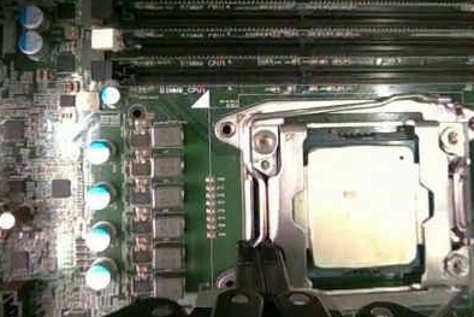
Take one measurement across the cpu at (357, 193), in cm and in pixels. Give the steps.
True size ≈ 4.3 cm
Opposite edges: (356, 146), (361, 268)
Size in the image = √((361 - 356)² + (268 - 146)²) = 122 px
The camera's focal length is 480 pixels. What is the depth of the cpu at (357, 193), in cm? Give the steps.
Distance from the camera = focal length × true size / size in the image = 480 × 4.3 / 122 = 16.9 cm
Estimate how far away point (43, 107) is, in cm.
17.1
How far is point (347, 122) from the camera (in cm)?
17.6
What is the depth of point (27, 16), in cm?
16.4
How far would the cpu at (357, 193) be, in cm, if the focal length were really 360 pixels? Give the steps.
Distance from the camera = focal length × true size / size in the image = 360 × 4.3 / 122 = 12.7 cm
